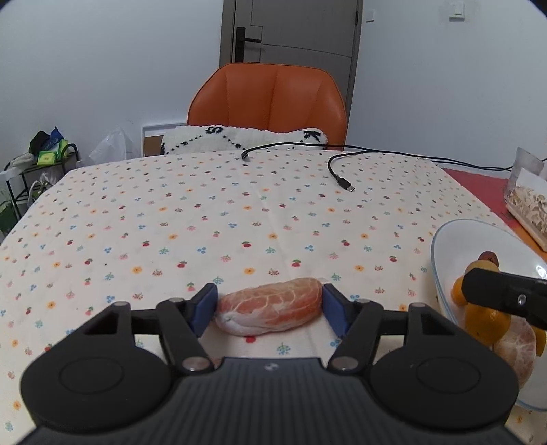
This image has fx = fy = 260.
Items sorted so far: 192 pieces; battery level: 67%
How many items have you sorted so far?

I have sorted 192 pieces so far.

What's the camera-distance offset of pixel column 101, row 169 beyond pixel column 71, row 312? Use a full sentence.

The depth gap between pixel column 71, row 312 and the farther pixel column 101, row 169 is 19.4 centimeters.

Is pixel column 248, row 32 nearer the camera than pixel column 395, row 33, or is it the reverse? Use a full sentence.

Looking at pixel column 248, row 32 and pixel column 395, row 33, what sits nearer the lens is pixel column 395, row 33.

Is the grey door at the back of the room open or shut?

The grey door looks shut.

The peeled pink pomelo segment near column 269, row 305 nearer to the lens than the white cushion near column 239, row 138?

Yes

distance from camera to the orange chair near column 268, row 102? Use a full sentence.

From the viewpoint of this photo, the orange chair near column 268, row 102 is 73.1 centimeters away.

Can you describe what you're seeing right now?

I see a table with a speckled white cover, a pinkish-orange ridged object between my black gripper fingers, a white bowl of roundish items on the right, and an orange chair in front of a grey door.

